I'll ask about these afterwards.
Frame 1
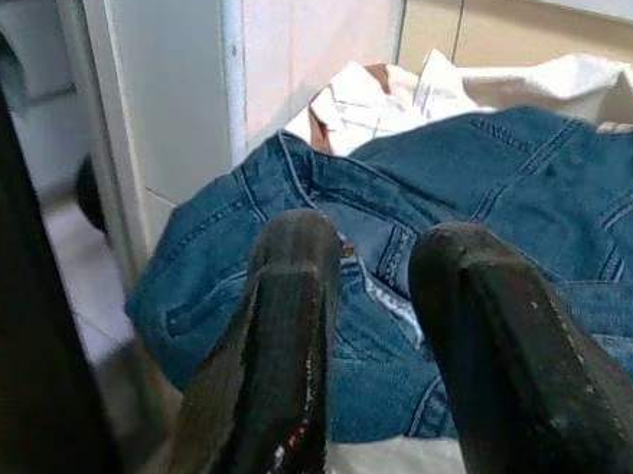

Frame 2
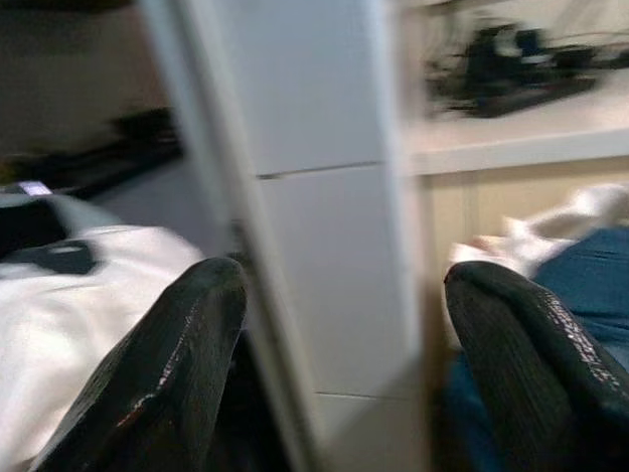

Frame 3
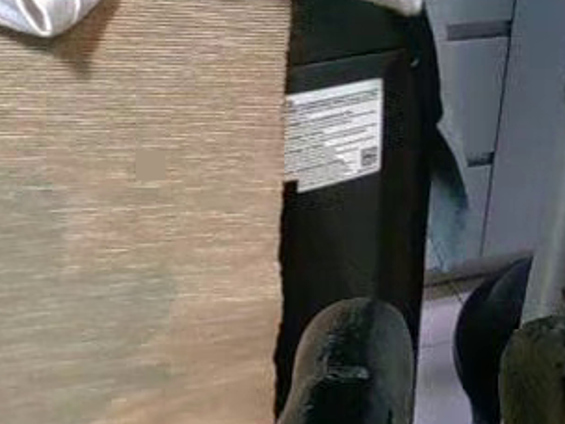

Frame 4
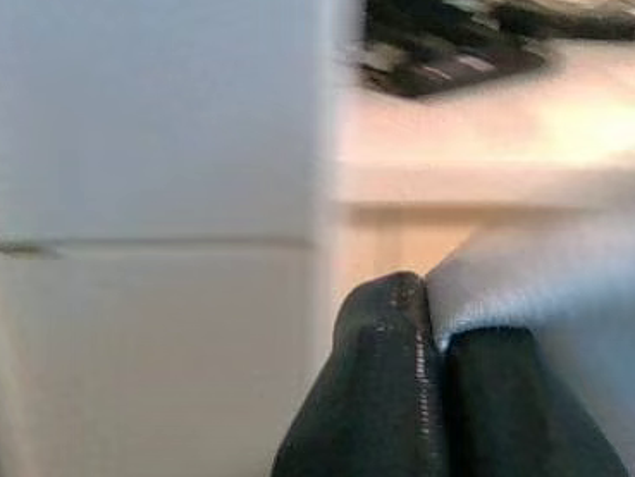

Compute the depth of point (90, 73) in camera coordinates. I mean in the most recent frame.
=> approximately 231 millimeters
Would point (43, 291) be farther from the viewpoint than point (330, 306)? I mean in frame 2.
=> no
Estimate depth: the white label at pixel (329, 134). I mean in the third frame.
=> approximately 351 millimeters
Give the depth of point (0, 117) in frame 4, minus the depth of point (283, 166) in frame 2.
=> -145 millimeters
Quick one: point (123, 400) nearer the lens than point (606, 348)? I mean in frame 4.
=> no
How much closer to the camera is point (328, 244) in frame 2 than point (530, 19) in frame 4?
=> 346 millimeters
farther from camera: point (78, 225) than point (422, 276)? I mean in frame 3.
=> no
